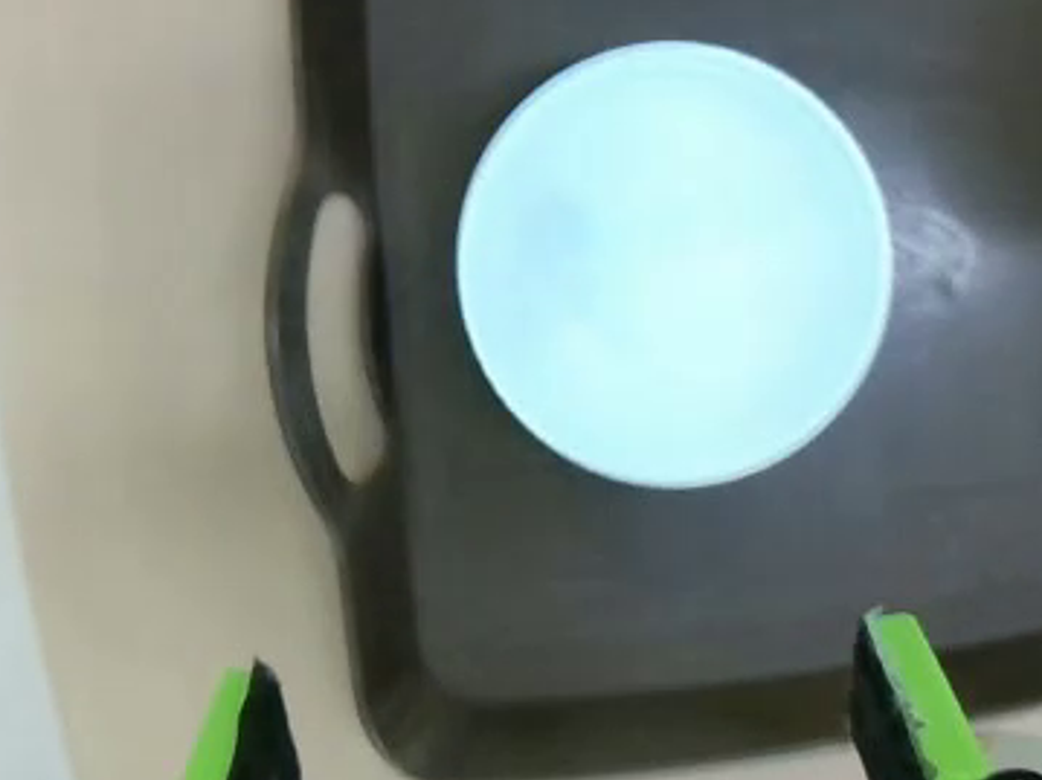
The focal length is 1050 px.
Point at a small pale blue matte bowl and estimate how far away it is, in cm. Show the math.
Position in the image: (674, 236)
Endpoints: (673, 42), (673, 485)
Apparent span = 485 - 42 = 443 px
Physical span ≈ 13.3 cm
Depth = focal length · physical span / apparent span = 1050 · 13.3 / 443 = 31.5 cm
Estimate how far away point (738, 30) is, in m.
0.323
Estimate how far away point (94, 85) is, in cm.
30.3
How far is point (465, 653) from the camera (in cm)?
32.9
